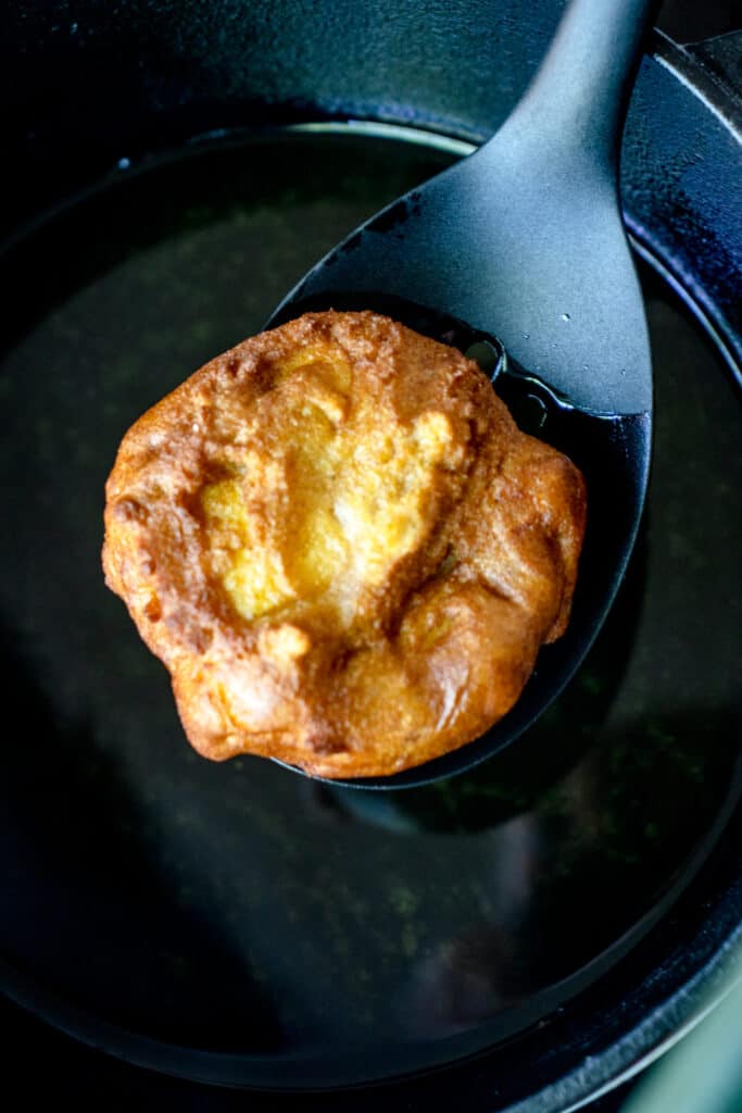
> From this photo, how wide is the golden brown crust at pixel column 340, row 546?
85 millimetres
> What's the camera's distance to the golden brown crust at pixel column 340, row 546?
292 millimetres
